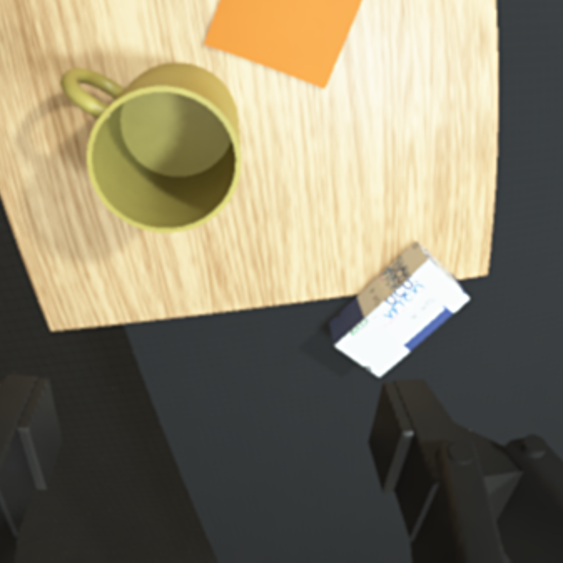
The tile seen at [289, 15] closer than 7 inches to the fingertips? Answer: no
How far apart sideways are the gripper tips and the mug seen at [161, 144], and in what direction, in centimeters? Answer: 4.1 centimeters to the left
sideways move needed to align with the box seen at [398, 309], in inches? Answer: 5.7 inches to the right
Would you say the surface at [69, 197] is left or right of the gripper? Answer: left
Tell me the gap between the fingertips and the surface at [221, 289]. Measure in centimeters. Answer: 34.0 centimeters
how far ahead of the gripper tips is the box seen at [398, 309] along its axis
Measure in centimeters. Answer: 27.2 centimeters
